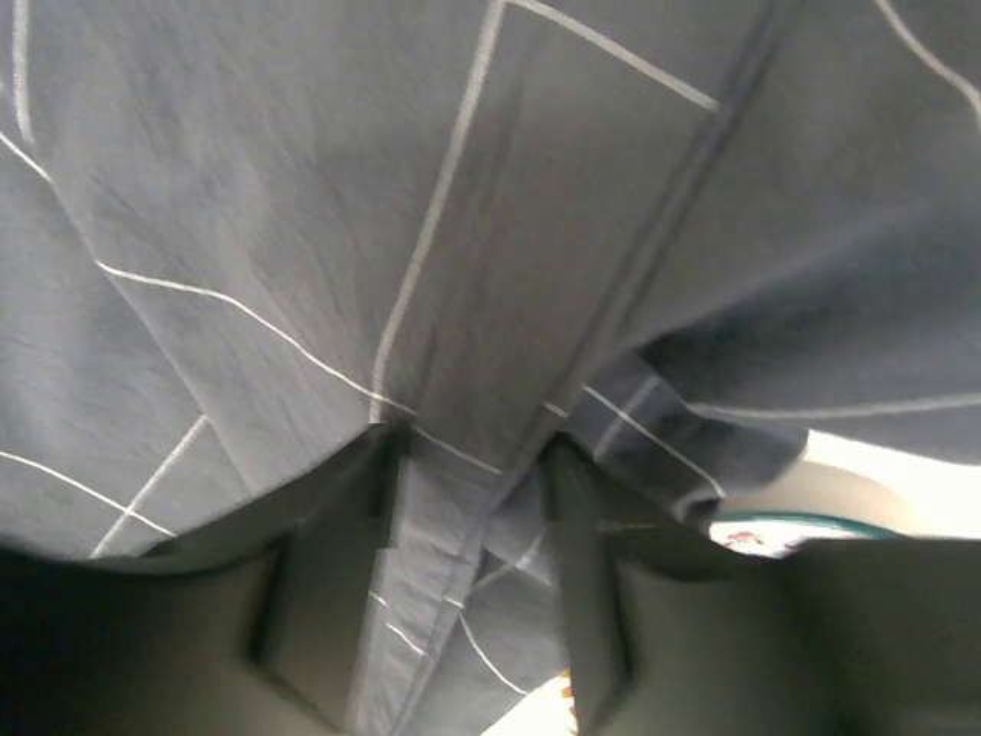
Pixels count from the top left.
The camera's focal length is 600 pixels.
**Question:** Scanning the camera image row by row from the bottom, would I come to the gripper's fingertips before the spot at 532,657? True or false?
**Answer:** false

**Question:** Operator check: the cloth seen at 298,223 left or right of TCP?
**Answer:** left

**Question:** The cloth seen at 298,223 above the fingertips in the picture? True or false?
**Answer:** true

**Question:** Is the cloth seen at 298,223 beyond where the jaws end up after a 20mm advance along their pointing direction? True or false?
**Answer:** true

